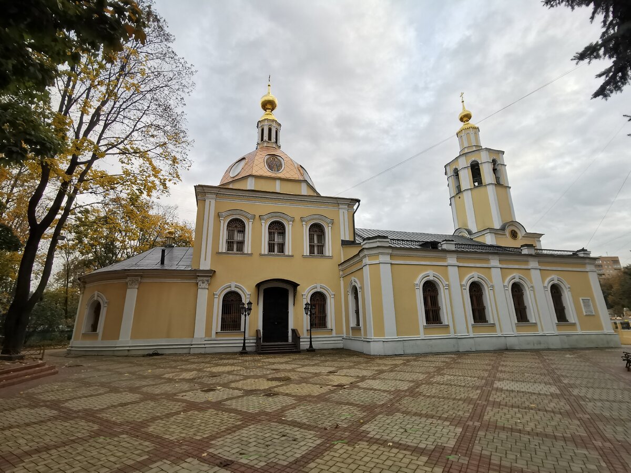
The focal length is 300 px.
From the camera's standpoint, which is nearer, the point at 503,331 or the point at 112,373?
the point at 112,373

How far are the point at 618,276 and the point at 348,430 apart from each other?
57546mm

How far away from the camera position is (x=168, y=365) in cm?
1135

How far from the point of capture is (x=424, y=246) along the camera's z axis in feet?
53.8

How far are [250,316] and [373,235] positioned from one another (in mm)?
10120

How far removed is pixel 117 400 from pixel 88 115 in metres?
11.2

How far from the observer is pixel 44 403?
20.7 feet

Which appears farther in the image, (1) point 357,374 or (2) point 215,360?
(2) point 215,360

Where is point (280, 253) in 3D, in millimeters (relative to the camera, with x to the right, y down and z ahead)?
(-2005, 980, 17172)

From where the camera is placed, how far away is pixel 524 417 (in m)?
5.18

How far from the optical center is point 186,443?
13.6 ft

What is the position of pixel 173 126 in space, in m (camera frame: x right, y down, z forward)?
(-6.14, -4.78, 12.98)

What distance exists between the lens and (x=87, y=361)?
41.1 ft

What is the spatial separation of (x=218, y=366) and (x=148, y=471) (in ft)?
26.1

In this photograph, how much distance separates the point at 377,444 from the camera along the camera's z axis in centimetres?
408

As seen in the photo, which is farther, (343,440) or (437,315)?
(437,315)

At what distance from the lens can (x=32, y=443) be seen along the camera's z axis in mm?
4199

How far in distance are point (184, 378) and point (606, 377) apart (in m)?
12.1

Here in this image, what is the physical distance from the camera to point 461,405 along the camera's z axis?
5793mm

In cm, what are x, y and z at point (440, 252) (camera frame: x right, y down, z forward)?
(648, 81, 1555)

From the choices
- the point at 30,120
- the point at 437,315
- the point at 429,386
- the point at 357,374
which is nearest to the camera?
the point at 30,120

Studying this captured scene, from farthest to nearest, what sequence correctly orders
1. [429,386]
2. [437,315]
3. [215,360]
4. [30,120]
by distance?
1. [437,315]
2. [215,360]
3. [429,386]
4. [30,120]

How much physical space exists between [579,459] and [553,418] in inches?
67.0
